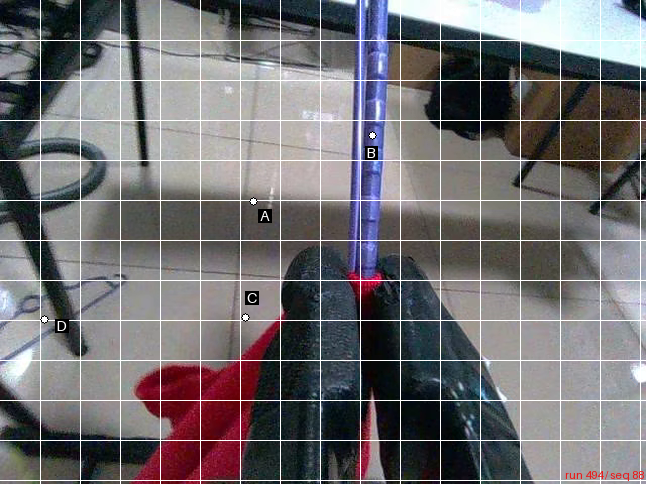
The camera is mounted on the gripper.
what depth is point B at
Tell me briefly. Its depth is about 3.2 inches.
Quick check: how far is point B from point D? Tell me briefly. 38.7 inches
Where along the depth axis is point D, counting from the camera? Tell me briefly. Depth: 33.1 inches.
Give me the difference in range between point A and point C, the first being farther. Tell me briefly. The gap is 9.9 inches.
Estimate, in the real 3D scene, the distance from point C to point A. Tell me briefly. Best guess: 15.2 inches.
